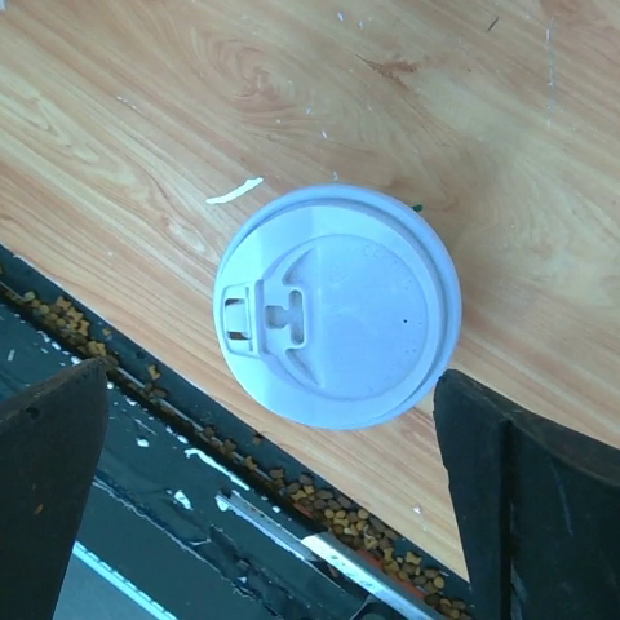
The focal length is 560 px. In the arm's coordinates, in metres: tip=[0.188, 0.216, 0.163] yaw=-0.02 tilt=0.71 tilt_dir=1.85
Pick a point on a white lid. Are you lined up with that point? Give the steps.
White lid: at (336, 287)
Going straight down, the gripper lands at: (309, 331)
Offset right in the image ≈ 0.011 m
Offset up in the image ≈ 0.017 m
Image right, in the arm's axes = (cos(yaw), sin(yaw)) = (cos(-0.02), sin(-0.02)) = (1.000, -0.020)
Image up, in the arm's axes = (-sin(yaw), cos(yaw)) = (0.020, 1.000)
Move = offset right × image right + offset up × image up = 0.011 × (1.000, -0.020) + 0.017 × (0.020, 1.000) = (0.011, 0.017) m
New position = tip + move = (0.188, 0.216) + (0.011, 0.017) = (0.199, 0.233) m
Distance to move = √(0.011² + 0.017²) = 0.02025 m
Lined up (within 0.02 m)? 0.02025 ≥ 0.02, so no
